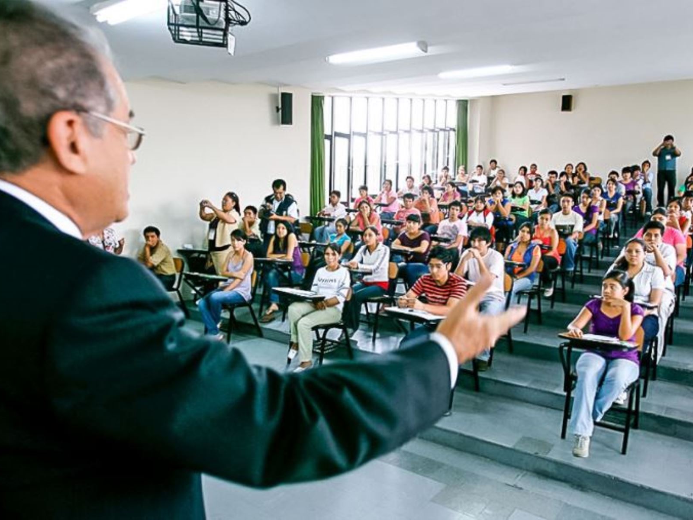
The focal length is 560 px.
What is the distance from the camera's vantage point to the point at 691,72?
922 centimetres

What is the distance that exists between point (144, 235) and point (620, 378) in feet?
17.4

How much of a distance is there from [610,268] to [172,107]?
550 centimetres

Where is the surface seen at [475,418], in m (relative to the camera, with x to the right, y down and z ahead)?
(0.95, 1.17, 4.14)

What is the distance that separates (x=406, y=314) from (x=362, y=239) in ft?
6.43

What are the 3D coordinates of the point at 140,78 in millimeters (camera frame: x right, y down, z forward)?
(-2489, -2200, 6676)

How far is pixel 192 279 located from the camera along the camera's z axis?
6510mm

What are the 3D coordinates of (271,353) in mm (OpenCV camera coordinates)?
(-759, 945, 5592)

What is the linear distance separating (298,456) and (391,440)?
100mm

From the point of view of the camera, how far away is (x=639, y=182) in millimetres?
10120

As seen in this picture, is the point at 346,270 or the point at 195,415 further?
the point at 346,270

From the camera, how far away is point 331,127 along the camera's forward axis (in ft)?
35.1

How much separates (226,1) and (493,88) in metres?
9.00

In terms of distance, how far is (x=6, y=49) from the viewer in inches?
21.6

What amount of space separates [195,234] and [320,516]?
530cm

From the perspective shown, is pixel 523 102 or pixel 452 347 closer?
pixel 452 347

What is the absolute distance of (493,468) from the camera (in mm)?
3709

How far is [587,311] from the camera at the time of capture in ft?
13.3

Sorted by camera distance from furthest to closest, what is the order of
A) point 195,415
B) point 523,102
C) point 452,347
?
point 523,102 → point 452,347 → point 195,415

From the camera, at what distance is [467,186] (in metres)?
11.7

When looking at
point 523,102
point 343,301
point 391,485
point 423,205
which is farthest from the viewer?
point 523,102

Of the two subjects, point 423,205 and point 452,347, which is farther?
point 423,205

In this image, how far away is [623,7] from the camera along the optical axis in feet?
14.0
